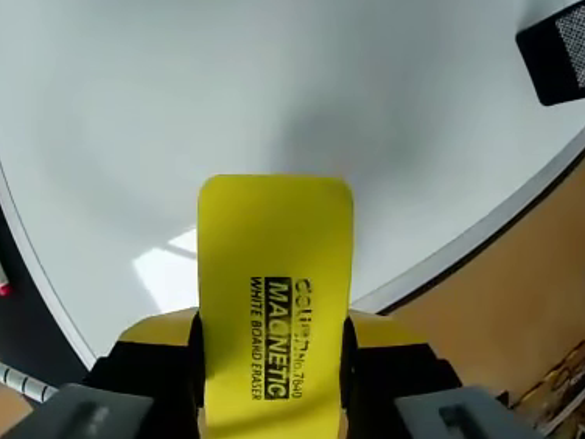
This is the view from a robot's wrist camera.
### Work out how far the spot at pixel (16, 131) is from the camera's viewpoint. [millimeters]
It's about 191 millimeters away.

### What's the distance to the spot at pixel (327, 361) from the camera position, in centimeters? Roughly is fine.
Approximately 10 centimeters.

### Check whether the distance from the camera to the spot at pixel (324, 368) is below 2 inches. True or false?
false

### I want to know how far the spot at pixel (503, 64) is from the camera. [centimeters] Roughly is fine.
About 21 centimeters from the camera.

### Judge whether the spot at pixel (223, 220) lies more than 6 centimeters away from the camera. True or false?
true

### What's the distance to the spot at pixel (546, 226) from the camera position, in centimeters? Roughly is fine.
It's about 24 centimeters away.

